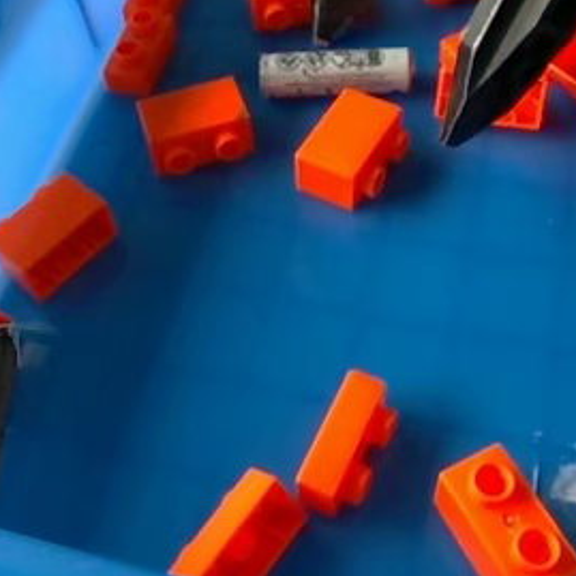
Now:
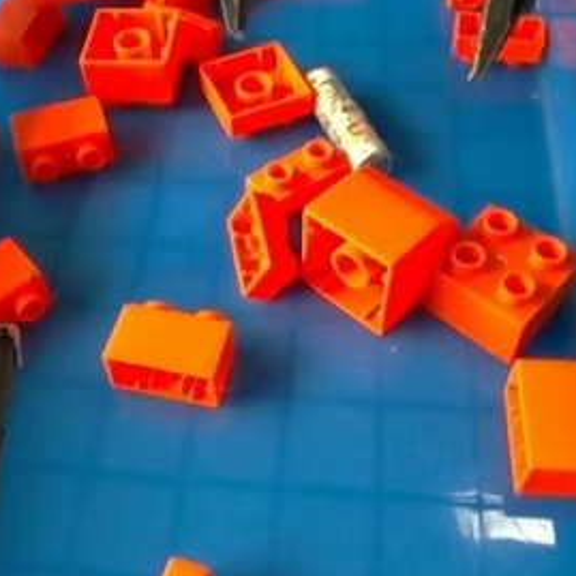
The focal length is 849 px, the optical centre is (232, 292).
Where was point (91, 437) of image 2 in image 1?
[274, 263]
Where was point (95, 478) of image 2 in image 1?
[276, 299]
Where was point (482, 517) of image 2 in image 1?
out of view
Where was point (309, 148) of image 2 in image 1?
hidden
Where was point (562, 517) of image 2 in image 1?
out of view
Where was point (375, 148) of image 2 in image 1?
out of view
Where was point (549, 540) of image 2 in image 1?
out of view
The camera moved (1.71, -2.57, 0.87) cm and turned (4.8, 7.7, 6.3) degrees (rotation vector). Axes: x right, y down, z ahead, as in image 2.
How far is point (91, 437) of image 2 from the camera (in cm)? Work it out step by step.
Same point in image 1: (274, 263)
Lens distortion: small
Corrected for the turn = (274, 263) rotated by (-4.8, -7.7, -6.3) degrees = (160, 336)
Parallax in y = 336 - 437 = -101 px
Pixels from centre = 336 - 292 = 44 px
Depth = (focal length * move down - pixels from centre * move ahead) / parallax = (849 * (-2.57) - 44 * 0.87) / (-101) = (-2181.93 - 38.28) / (-101) = -2220.21 / (-101) = 22.0 cm
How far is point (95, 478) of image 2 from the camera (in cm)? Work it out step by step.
Same point in image 1: (276, 299)
Lens distortion: small
Corrected for the turn = (276, 299) rotated by (-4.8, -7.7, -6.3) degrees = (166, 372)
Parallax in y = 372 - 478 = -106 px
Pixels from centre = 372 - 292 = 80 px
Depth = (focal length * move down - pixels from centre * move ahead) / parallax = (849 * (-2.57) - 80 * 0.87) / (-106) = (-2181.93 - 69.6) / (-106) = -2251.53 / (-106) = 21.2 cm
